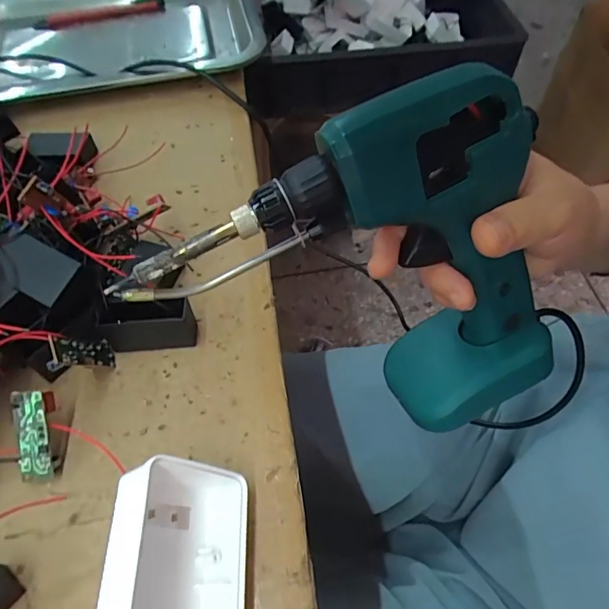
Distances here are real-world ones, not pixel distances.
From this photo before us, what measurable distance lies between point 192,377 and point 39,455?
0.08 meters

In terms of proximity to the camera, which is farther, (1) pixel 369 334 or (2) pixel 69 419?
(1) pixel 369 334

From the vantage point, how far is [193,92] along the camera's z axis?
428 millimetres

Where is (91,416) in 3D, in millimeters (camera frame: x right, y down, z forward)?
(-116, 61, 259)

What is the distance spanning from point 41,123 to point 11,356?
241mm

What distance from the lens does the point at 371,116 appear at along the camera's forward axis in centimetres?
17.9

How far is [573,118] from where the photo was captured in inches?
55.95

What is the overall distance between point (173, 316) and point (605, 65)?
1.65 meters

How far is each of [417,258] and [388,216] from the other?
34 millimetres

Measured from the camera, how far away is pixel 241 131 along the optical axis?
0.40 meters

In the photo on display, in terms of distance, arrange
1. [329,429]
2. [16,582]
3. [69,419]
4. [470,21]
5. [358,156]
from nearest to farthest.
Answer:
1. [358,156]
2. [16,582]
3. [69,419]
4. [329,429]
5. [470,21]

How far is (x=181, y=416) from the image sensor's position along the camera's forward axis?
0.851 ft

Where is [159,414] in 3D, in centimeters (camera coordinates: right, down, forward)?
(-8.0, 6.0, 26.1)

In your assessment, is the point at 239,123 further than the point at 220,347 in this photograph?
Yes

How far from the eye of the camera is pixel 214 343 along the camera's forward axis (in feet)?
0.93

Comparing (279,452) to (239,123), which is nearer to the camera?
(279,452)

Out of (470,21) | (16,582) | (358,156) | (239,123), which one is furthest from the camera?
(470,21)

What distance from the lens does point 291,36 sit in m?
0.91

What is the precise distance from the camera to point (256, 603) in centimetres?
20.8

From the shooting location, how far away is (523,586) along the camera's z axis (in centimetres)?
34.3

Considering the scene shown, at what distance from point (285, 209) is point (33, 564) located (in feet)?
0.66

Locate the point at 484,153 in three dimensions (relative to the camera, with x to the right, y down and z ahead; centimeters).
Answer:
(7.6, -6.4, 20.2)

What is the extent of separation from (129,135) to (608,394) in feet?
1.34
